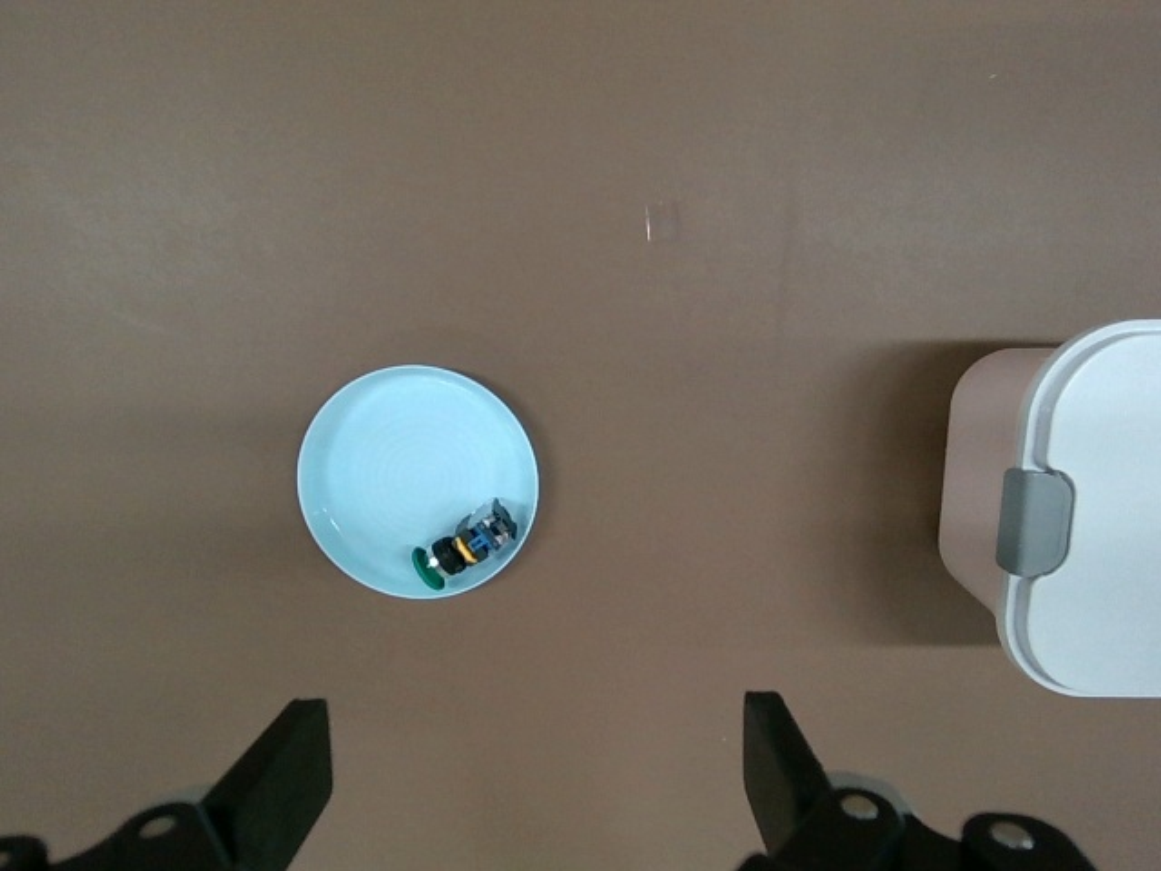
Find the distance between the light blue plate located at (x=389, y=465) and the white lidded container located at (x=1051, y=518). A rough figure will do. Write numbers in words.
Eighteen inches.
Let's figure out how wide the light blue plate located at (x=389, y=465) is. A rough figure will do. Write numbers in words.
Seven inches.
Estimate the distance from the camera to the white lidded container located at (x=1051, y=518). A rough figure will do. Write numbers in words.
Sixteen inches.
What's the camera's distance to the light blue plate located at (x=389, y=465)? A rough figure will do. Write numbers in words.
Twenty-two inches.
